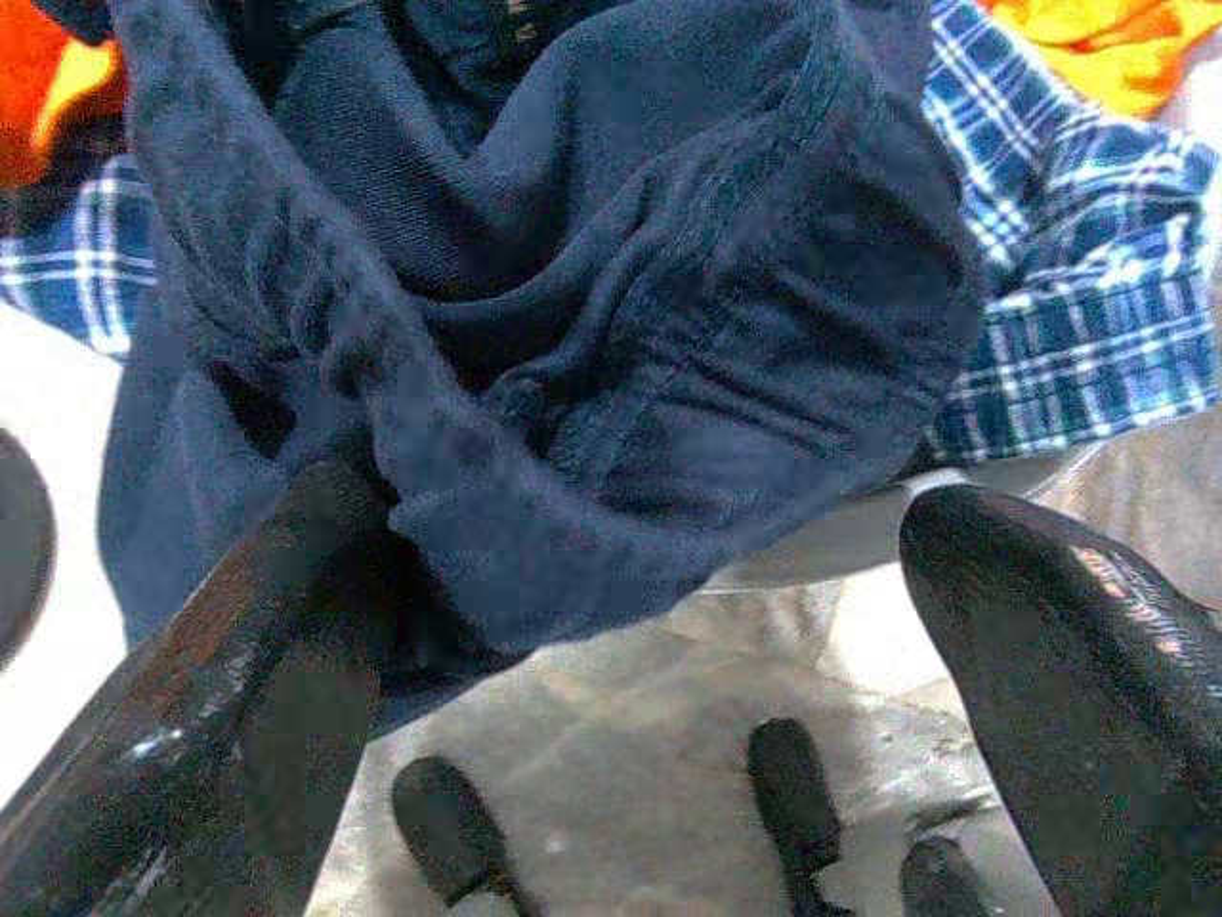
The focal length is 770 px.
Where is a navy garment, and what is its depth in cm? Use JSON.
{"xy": [613, 276], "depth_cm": 10.0}
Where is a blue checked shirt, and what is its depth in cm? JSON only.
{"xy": [1083, 211], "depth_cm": 18.5}
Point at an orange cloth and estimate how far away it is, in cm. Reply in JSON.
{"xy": [1117, 48], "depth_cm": 23.0}
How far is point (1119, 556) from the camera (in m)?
0.071
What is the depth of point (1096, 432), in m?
0.168
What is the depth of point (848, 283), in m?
0.108
